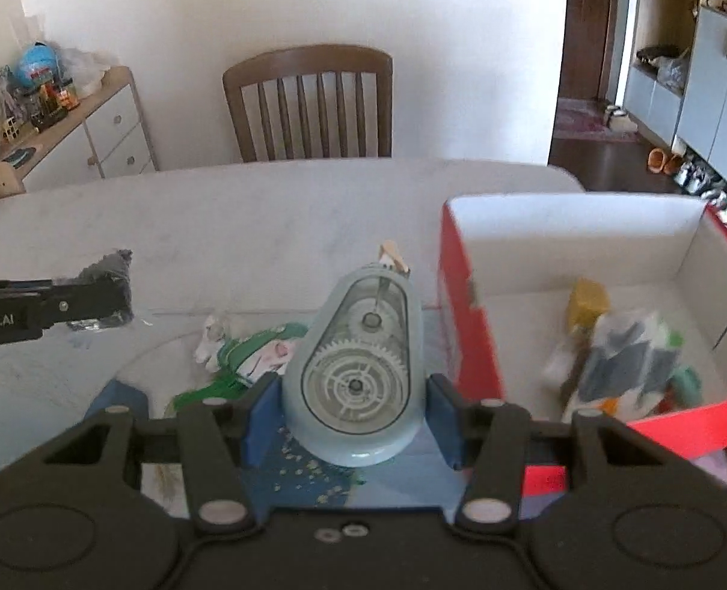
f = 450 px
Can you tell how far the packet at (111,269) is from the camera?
8.2 inches.

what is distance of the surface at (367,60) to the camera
41.0 inches.

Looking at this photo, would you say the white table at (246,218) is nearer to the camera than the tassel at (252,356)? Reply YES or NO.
NO.

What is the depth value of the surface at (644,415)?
9.5 inches.

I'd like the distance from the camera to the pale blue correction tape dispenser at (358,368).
5.3 inches.

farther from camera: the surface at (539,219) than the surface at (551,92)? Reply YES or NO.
NO.

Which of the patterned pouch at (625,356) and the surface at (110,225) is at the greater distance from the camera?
The surface at (110,225).

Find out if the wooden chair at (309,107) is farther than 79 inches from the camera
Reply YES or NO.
NO.

